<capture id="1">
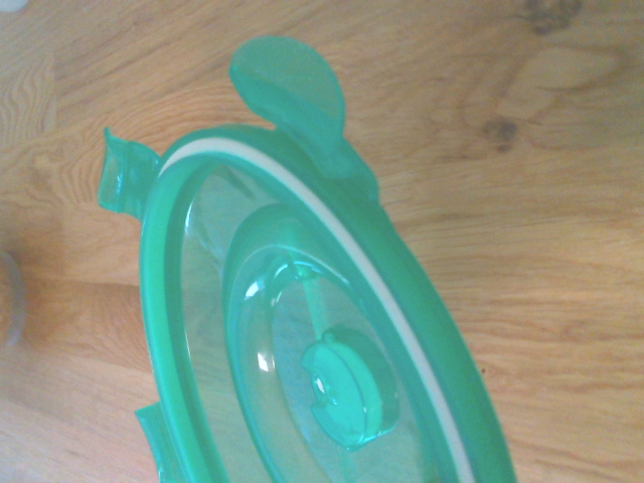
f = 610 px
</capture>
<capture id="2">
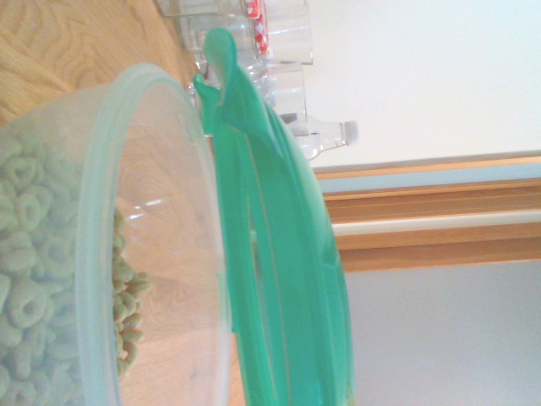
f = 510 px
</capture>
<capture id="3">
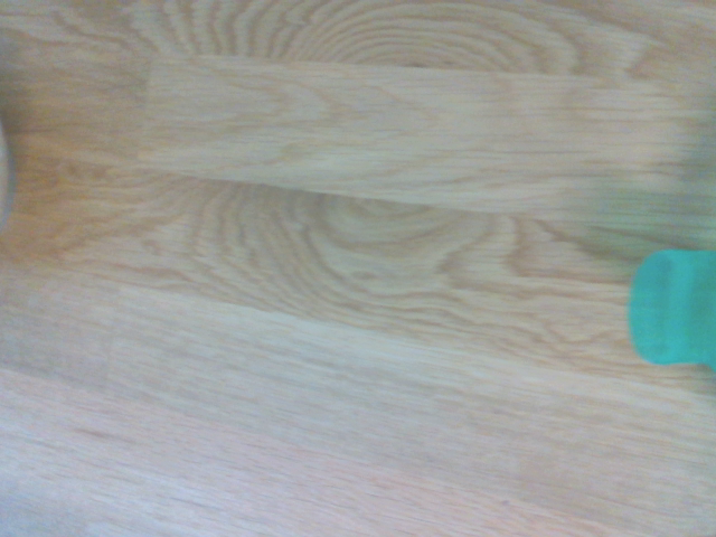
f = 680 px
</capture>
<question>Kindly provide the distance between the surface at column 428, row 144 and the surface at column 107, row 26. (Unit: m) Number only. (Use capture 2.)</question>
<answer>1.145</answer>
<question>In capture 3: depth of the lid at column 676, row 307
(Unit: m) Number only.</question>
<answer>0.195</answer>
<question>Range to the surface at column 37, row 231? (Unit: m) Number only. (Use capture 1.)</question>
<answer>0.414</answer>
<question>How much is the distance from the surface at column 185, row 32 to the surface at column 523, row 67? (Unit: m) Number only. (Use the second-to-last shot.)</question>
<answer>0.856</answer>
